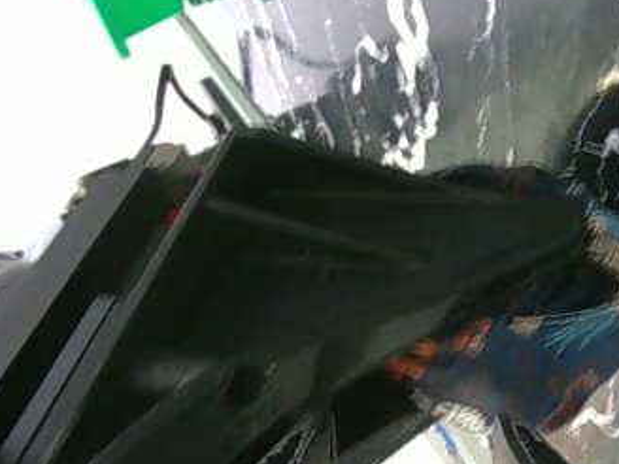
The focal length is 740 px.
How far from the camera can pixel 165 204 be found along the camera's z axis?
0.170m

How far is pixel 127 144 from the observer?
3.034ft

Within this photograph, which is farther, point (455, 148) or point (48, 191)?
point (48, 191)

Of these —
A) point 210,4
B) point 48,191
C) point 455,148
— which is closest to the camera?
point 455,148

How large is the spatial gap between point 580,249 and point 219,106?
506mm

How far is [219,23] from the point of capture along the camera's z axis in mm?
492

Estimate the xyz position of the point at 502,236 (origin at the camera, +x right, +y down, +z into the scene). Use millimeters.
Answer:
(39, 1, 147)

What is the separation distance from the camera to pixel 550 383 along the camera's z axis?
0.474 feet

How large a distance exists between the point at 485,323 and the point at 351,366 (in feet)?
0.096

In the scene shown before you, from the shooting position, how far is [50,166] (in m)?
0.891

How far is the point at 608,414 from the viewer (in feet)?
0.653

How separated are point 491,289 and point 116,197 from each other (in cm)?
8.0

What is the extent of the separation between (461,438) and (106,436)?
11.46 inches

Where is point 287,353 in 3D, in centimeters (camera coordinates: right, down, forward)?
(-0.4, 2.2, 13.2)

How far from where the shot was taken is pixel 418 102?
23.4 centimetres

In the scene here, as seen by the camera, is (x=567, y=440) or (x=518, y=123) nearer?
(x=518, y=123)

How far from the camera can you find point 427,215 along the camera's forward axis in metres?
0.158

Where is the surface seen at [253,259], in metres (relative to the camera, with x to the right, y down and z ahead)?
(-0.011, 0.006, 0.161)

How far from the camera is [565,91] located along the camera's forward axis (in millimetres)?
151

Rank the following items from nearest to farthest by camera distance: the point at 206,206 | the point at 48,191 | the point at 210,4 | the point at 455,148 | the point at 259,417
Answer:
the point at 259,417 < the point at 206,206 < the point at 455,148 < the point at 210,4 < the point at 48,191

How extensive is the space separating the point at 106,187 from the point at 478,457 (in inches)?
10.60

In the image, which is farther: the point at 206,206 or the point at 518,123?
the point at 518,123

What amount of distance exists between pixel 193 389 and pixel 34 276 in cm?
4.3
